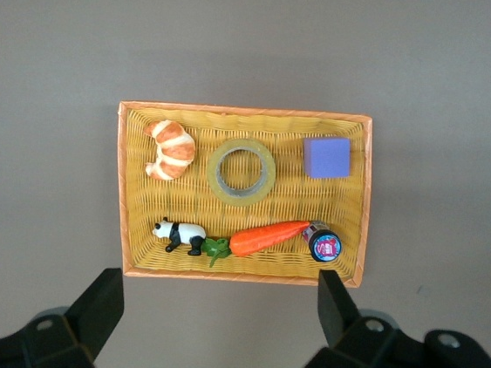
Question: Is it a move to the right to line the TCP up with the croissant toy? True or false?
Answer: False.

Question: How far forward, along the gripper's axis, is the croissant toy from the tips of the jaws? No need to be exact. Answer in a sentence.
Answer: Along the tool axis, the croissant toy sits beyond the tool tip by 383 millimetres.

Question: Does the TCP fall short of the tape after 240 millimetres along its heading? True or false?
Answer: True.

